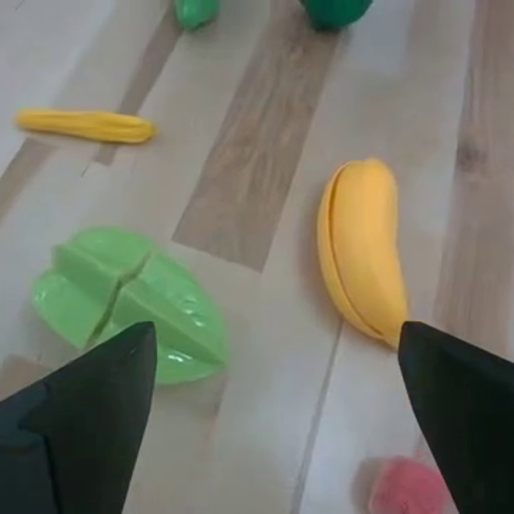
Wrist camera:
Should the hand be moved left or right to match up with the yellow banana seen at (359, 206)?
right

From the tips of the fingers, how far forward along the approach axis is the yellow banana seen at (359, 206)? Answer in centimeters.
11.1 cm

